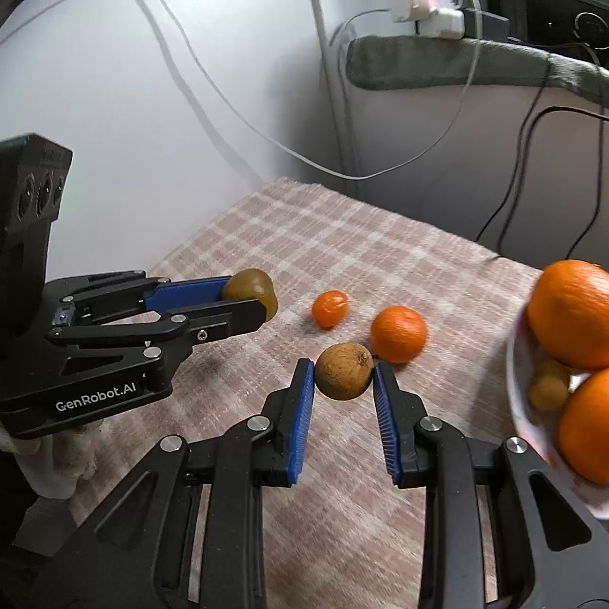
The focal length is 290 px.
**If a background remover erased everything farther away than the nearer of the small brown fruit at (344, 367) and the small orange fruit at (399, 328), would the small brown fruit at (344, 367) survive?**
Yes

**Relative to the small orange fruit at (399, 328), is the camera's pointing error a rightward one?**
No

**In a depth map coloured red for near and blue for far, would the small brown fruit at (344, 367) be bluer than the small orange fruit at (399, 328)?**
No

